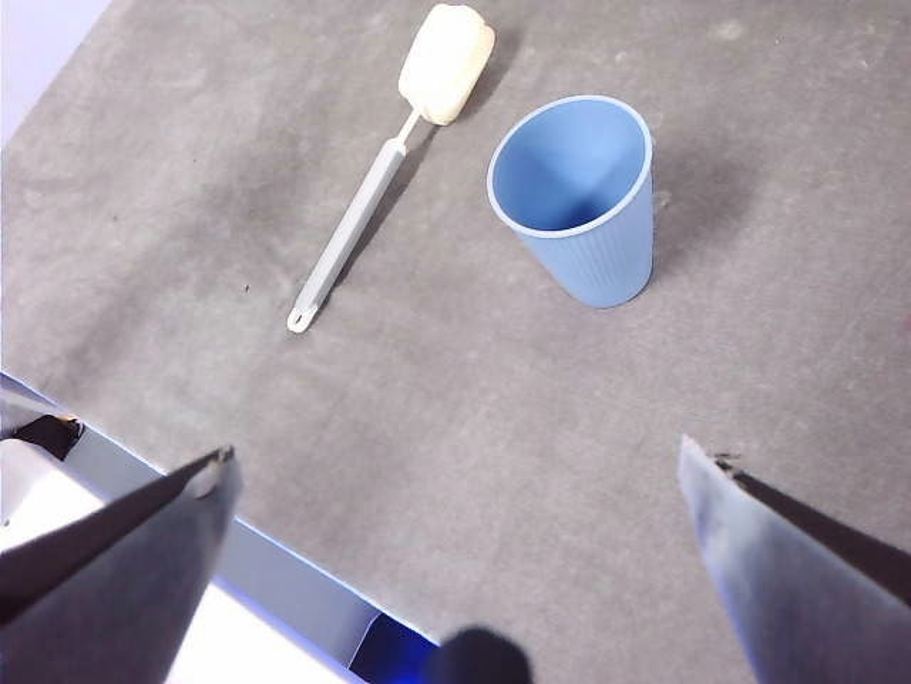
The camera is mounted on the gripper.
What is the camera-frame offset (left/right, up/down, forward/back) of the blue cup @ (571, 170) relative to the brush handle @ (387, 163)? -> right: 5 inches, then down: 1 inch, then back: 5 inches
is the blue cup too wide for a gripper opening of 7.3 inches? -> no
